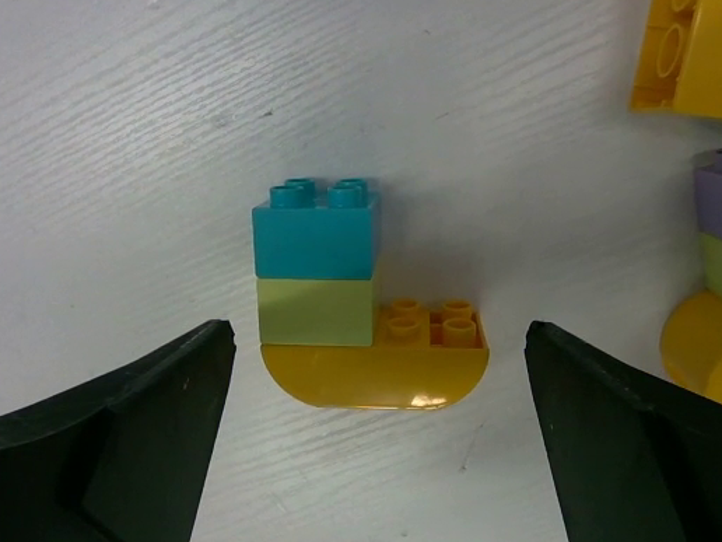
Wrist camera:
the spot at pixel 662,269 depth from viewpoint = 0.167 metres.
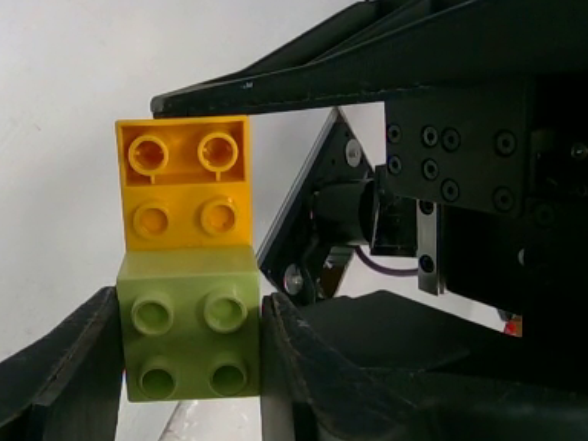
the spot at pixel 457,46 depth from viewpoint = 0.129 metres.
